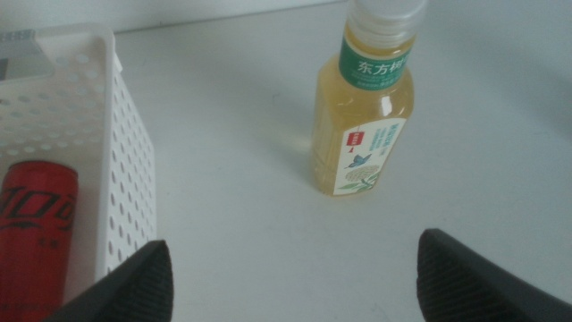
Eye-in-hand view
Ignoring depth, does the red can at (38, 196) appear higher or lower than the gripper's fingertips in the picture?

higher

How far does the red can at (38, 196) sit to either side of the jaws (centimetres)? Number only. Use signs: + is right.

-18.3

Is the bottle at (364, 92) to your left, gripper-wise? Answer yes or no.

no

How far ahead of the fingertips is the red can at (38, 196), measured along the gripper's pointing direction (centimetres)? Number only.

16.7

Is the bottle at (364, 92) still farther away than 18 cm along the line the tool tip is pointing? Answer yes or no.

no

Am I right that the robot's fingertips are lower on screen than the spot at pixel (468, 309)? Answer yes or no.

no

